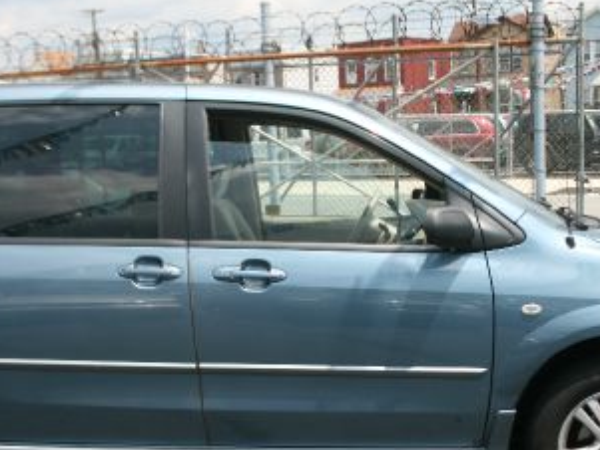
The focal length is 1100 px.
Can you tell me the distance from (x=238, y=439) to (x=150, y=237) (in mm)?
912

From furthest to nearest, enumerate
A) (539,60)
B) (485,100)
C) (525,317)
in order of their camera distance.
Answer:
(485,100) → (539,60) → (525,317)

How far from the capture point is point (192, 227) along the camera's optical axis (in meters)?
4.55

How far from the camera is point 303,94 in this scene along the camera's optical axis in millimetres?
4844

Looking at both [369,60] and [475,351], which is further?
[369,60]

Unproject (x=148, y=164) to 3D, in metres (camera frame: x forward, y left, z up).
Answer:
(4.63, 0.64, 0.25)

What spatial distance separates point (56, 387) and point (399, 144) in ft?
5.77

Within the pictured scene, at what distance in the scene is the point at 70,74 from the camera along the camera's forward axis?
13.3m

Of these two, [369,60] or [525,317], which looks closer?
[525,317]

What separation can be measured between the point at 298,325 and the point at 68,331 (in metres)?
0.95

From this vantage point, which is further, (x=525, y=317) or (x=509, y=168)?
(x=509, y=168)

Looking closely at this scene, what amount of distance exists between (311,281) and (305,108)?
0.77 metres

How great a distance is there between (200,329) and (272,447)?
585 mm

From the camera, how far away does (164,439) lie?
15.0 ft

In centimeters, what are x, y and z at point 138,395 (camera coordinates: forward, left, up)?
(452, 67, -71)

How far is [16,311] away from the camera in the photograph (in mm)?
4503

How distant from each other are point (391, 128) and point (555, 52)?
6703mm

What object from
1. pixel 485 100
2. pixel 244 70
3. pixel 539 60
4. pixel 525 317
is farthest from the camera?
pixel 485 100

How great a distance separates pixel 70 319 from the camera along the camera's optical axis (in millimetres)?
4487

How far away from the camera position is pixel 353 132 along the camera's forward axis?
4670mm

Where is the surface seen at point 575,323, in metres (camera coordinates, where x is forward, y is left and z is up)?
(4.41, -1.08, -0.39)

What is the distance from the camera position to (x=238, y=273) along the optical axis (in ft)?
14.6

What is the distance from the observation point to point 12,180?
4677 millimetres
